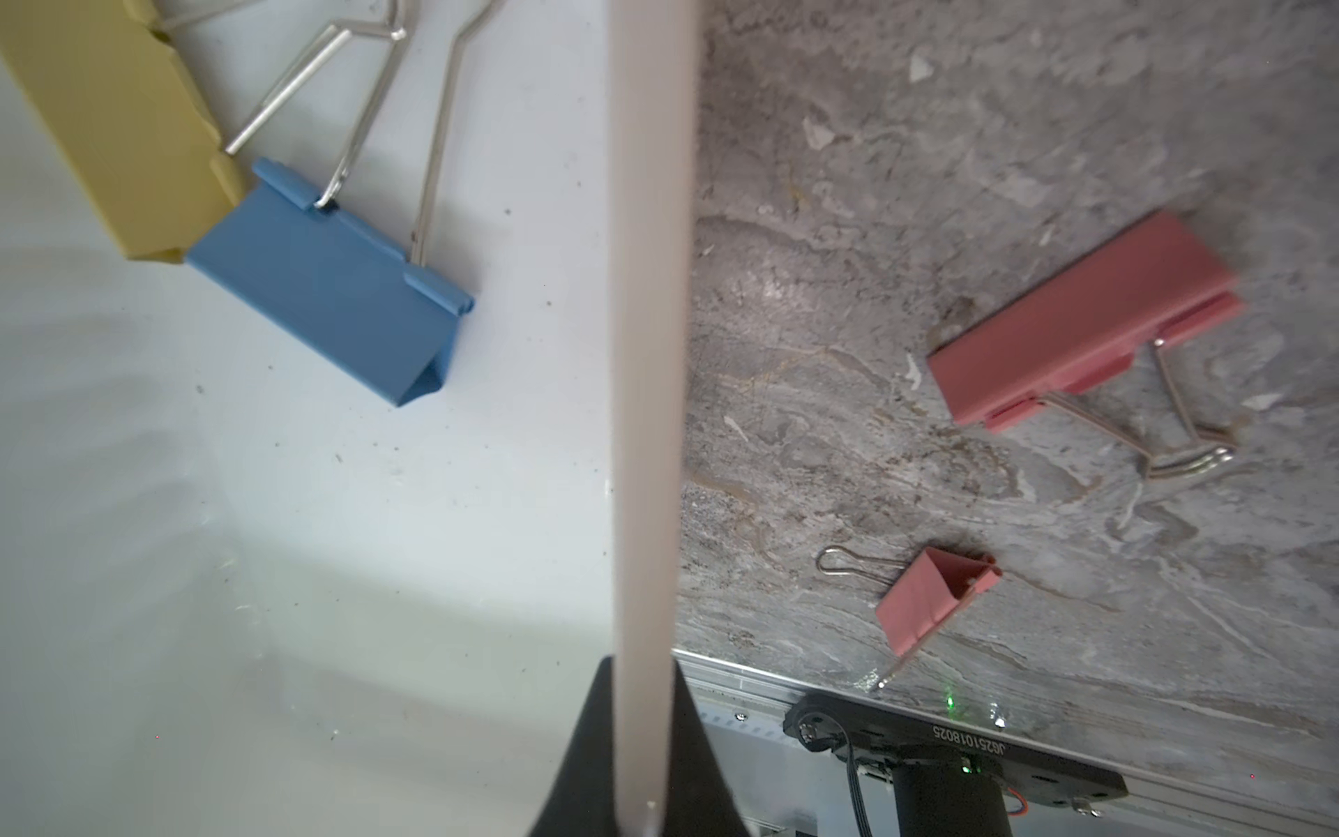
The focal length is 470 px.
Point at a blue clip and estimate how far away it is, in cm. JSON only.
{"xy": [309, 266], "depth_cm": 10.6}
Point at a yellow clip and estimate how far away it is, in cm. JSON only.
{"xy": [95, 65], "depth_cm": 9.0}
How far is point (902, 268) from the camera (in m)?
0.113
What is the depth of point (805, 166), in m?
0.102
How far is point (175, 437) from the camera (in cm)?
14.5
